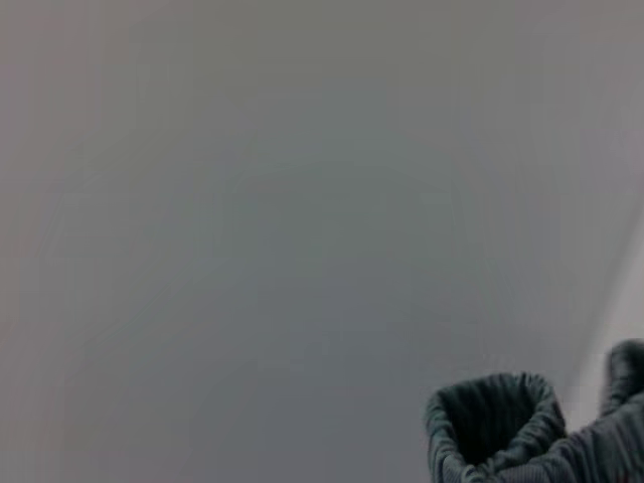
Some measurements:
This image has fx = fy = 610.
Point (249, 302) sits 38.7 cm from the camera.
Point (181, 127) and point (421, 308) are 18.8 cm apart.
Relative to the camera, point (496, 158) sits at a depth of 37.5 cm.
